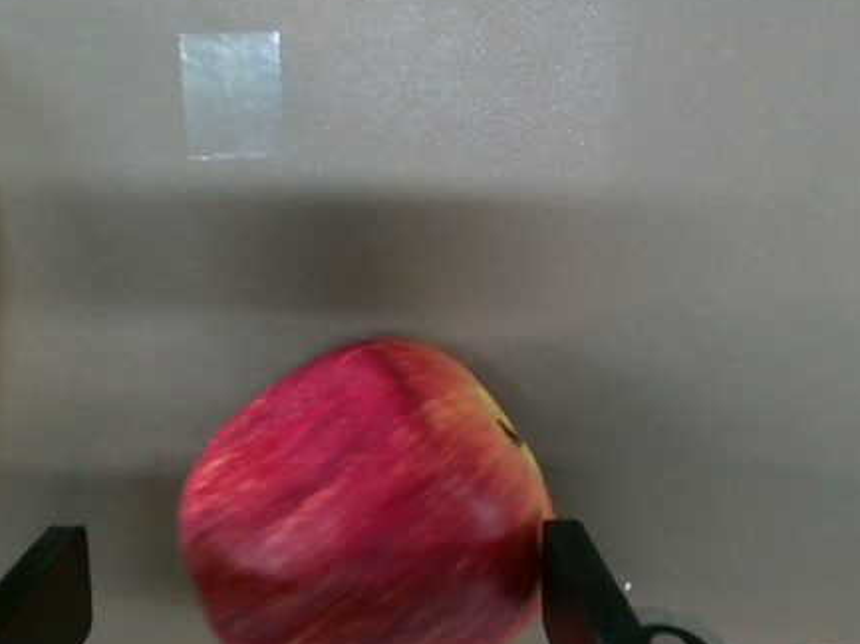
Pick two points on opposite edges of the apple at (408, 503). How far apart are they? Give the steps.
True size ≈ 6.8 cm
Edge pixels: (213, 628), (515, 436)
Apparent size = √((515 − 213)² + (628 − 436)²) = 358 px
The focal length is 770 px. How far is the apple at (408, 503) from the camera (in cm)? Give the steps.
Depth = focal length × true size / apparent size = 770 × 6.8 / 358 = 14.6 cm
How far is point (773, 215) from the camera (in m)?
0.18
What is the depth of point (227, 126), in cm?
18.5
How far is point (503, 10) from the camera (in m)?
0.18
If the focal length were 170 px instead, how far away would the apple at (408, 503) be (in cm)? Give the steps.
Depth = focal length × true size / apparent size = 170 × 6.8 / 358 = 3.2 cm
